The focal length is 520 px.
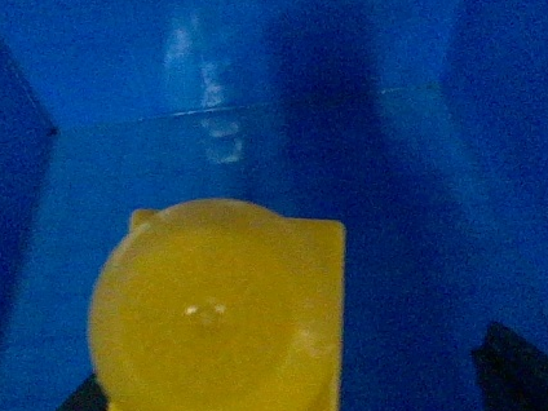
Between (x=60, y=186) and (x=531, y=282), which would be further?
(x=60, y=186)

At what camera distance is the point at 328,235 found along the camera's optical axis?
0.077m

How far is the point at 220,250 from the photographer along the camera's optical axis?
6.7 centimetres

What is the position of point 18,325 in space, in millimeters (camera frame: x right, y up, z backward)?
(-150, -70, -302)

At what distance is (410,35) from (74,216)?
0.853ft

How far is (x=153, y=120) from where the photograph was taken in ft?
1.307

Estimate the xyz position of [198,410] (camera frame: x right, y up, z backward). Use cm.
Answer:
(-0.9, -2.6, -6.4)

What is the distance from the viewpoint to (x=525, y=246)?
0.304m

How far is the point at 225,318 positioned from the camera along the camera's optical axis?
65 mm

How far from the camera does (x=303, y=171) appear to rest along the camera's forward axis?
0.357m

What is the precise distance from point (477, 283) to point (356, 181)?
101 mm

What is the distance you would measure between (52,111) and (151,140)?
0.078m

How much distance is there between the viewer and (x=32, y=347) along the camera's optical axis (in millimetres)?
293

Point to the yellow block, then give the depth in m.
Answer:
(219,362), 0.064 m

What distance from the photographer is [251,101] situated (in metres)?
0.394

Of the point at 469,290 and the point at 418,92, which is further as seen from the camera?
the point at 418,92

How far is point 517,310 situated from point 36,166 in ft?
1.057

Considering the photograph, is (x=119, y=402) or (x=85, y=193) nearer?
(x=119, y=402)
